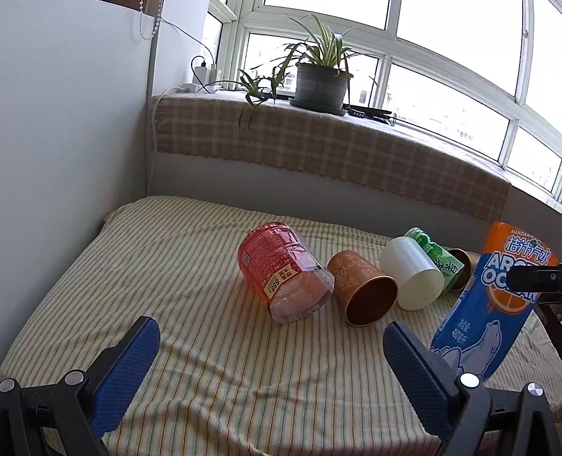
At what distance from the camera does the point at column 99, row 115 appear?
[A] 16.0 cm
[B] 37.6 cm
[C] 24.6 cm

B

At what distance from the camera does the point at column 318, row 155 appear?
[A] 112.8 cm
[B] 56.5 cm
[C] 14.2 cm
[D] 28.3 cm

B

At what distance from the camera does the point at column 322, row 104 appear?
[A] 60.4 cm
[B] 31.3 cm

A

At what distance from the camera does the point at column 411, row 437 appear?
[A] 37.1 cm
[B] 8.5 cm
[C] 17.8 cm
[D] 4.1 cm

C

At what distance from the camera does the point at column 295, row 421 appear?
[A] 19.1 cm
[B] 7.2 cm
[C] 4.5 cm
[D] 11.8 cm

A

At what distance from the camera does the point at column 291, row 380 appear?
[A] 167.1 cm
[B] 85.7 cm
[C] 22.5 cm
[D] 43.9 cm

C

